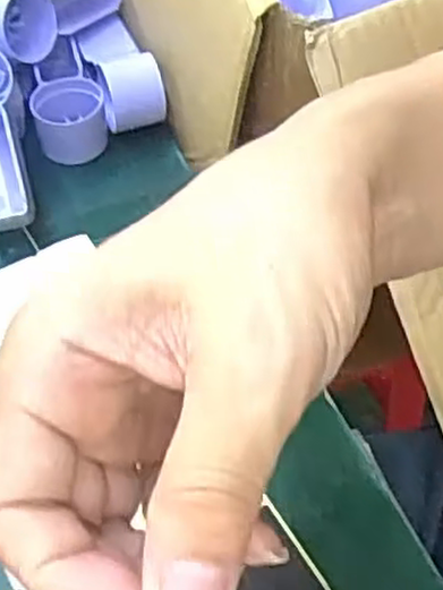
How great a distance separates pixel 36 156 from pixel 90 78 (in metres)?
0.055

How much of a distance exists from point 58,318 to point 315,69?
22.2 centimetres

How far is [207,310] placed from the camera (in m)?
0.185

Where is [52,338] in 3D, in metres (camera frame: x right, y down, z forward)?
(-0.038, 0.010, 0.188)

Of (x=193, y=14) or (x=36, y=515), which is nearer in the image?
(x=36, y=515)

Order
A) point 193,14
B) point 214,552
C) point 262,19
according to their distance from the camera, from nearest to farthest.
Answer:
point 214,552, point 262,19, point 193,14

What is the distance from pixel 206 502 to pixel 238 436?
0.015 m

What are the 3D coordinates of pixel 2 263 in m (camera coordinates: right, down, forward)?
(-0.113, -0.016, 0.430)

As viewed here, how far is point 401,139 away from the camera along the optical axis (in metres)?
0.225

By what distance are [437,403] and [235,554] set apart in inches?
9.59

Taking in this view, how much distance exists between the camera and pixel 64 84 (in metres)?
0.468

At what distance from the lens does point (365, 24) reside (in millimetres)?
368

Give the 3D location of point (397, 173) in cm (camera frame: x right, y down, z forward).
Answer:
(4.6, -3.2, 22.5)

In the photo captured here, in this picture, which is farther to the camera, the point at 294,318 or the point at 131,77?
the point at 131,77

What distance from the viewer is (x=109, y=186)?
0.460 m

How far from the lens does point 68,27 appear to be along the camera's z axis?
481 millimetres

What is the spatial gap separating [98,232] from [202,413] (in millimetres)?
277

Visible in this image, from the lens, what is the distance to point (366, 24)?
368 mm

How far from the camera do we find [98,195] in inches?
17.95

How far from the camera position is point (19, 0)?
1.520 feet

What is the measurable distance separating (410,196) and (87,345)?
10.1 centimetres

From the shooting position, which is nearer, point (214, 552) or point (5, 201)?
point (214, 552)

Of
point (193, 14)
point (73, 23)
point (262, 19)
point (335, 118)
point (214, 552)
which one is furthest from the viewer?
point (73, 23)
